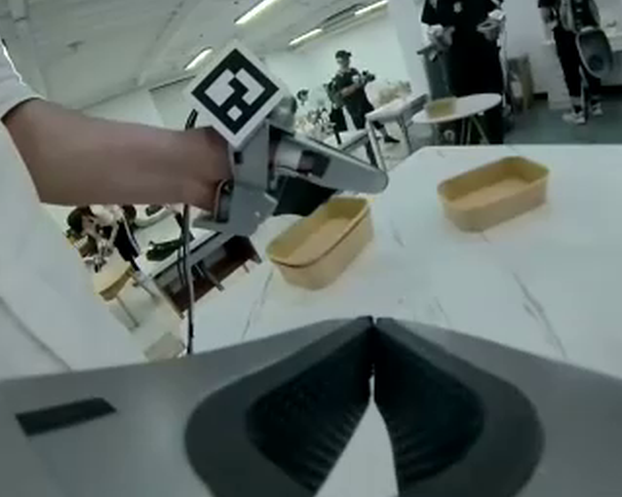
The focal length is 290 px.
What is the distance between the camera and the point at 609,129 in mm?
1578

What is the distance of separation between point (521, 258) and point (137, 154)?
0.416m

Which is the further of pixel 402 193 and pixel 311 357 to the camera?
pixel 402 193

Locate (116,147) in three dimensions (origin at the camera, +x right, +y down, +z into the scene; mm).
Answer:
(-176, -79, 237)

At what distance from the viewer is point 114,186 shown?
0.246 m

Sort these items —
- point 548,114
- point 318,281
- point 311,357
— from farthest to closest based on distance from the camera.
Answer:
point 548,114 > point 318,281 > point 311,357

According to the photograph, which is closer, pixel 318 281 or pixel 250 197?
pixel 250 197

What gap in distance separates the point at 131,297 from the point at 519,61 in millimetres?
5062

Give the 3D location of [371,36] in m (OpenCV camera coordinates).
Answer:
(0.894, -3.540, 4.018)

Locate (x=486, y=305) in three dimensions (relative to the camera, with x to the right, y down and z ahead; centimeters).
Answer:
(17.9, 6.8, 28.0)

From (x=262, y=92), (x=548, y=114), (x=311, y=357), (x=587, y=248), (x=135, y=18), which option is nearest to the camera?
(x=311, y=357)

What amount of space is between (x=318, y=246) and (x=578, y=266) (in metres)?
0.385

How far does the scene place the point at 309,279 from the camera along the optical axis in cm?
42.3

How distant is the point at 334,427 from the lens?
3.80 inches

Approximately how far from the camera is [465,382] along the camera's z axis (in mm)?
63

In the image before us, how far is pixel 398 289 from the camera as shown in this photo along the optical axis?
36.2cm

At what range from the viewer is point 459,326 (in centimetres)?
27.9

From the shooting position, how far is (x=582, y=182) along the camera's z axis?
1.093ft

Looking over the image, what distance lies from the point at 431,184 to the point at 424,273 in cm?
26.3

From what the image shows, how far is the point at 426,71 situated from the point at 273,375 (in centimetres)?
332.1

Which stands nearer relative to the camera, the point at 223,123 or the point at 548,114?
the point at 223,123

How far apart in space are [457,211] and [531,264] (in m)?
0.130

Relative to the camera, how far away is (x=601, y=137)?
156.1cm
